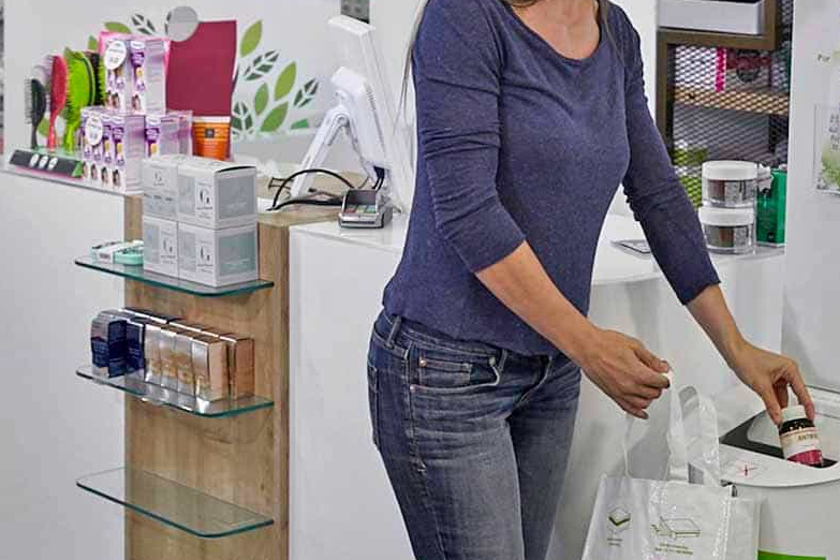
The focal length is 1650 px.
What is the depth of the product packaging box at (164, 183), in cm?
330.1
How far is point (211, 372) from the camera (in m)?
3.283
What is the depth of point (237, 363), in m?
3.287
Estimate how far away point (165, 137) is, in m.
3.676
